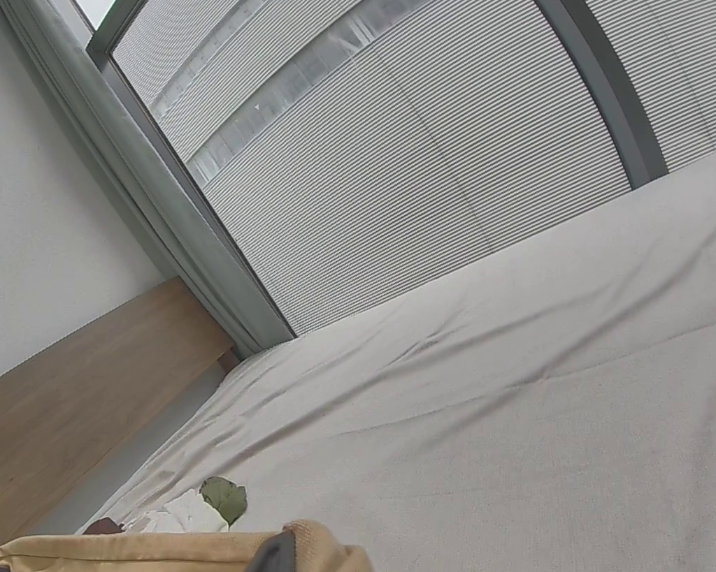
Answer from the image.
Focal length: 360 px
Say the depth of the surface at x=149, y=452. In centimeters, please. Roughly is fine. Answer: The depth is 100cm.
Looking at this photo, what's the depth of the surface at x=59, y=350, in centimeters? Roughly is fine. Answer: That's 88cm.
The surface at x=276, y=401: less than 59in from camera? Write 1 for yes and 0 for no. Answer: 1
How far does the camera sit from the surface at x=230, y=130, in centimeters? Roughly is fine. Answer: Approximately 132cm.
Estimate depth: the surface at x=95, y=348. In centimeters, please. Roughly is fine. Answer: Around 98cm.
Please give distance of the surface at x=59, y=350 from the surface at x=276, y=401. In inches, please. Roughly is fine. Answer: ~29in
